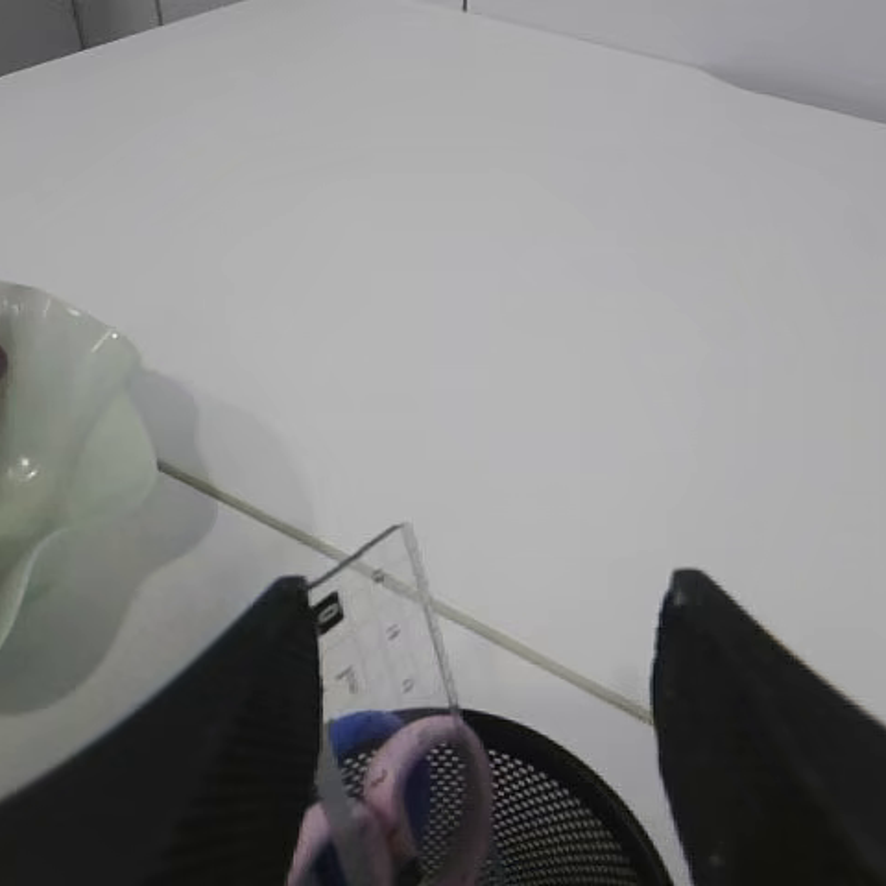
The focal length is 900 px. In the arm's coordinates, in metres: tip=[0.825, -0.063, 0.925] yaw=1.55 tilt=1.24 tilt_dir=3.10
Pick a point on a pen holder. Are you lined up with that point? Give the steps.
Pen holder: at (545, 813)
Spot straight below the gripper: (454, 792)
Gap right in the picture ≈ 0.018 m
Gap up in the picture ≈ 0.002 m
Picture right, in the arm's axes = (cos(yaw), sin(yaw)) = (cos(1.55), sin(1.55)) = (0.021, 1.000)
Picture up, in the arm's axes = (-sin(yaw), cos(yaw)) = (-1.000, 0.021)
Move = gap right × picture right + gap up × picture up = 0.018 × (0.021, 1.000) + 0.002 × (-1.000, 0.021) = (-0.002, 0.018) m
Goal = tip + move = (0.825, -0.063) + (-0.002, 0.018) = (0.823, -0.045) m
Length of the move = √((-0.002)² + 0.018²) = 0.018 m
Lined up (within 0.02 m)? 0.018 < 0.02, so yes
